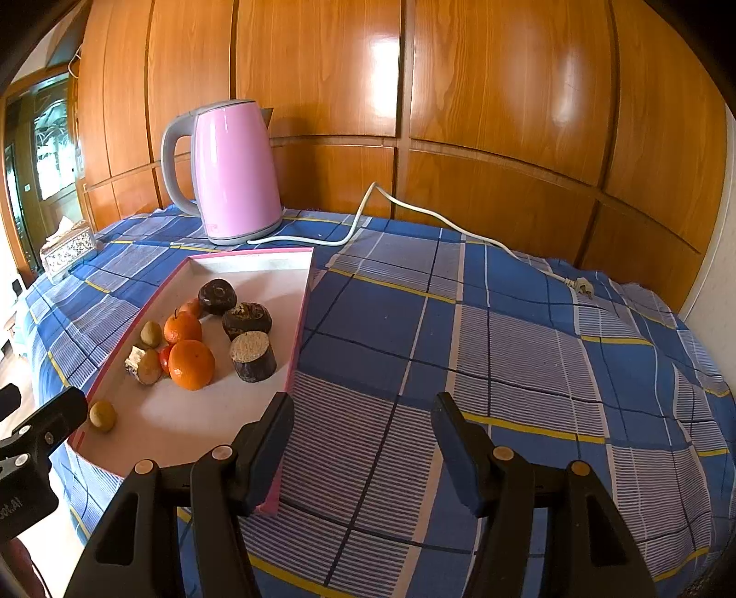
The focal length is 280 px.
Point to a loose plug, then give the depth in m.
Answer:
[583, 285], 0.331 m

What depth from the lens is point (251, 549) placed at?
0.116 meters

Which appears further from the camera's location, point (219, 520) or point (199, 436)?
point (199, 436)

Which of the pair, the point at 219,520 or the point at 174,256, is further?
the point at 174,256

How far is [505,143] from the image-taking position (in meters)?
0.354

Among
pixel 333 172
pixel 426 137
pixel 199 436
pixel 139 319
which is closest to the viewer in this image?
pixel 199 436

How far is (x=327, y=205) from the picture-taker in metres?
0.533

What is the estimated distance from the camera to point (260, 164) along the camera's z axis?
0.368 metres

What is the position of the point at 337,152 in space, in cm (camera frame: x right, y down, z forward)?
(-4.5, -31.6, 46.2)

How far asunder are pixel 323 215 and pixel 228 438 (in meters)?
0.427

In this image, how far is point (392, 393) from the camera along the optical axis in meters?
0.218

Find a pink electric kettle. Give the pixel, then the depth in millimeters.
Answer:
(235, 170), 350 millimeters

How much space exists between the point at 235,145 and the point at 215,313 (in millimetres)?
262

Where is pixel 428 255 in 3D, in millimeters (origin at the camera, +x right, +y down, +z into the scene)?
(97, -96, 397)

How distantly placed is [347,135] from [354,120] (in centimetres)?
3.2

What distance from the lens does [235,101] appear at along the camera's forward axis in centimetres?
29.4

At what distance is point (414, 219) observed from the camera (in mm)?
487

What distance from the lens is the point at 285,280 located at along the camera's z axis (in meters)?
0.325

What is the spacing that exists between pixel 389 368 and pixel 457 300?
0.449ft
